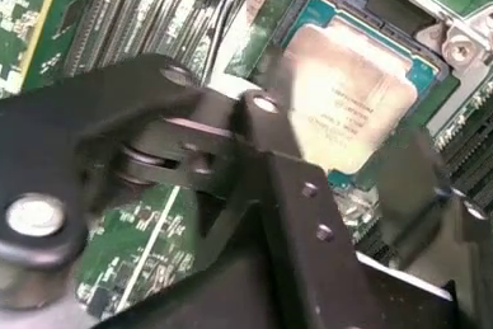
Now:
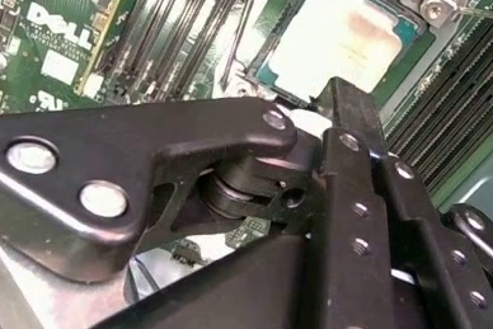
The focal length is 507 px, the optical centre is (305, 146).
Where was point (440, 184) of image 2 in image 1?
hidden
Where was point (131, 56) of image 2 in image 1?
hidden
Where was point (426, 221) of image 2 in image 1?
on the gripper
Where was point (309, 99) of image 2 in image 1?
hidden
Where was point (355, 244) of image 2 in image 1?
on the gripper
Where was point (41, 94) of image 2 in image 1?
out of view
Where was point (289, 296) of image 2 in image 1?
on the gripper
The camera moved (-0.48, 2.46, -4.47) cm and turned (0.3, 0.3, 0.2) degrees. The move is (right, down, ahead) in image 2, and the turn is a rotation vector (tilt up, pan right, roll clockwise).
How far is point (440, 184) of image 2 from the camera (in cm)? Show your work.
Same point in image 1: hidden, so can't triangulate
Depth by eye ≈ 24.2 cm
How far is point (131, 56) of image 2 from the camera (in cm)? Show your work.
Same point in image 1: hidden, so can't triangulate
Depth by eye ≈ 20.6 cm
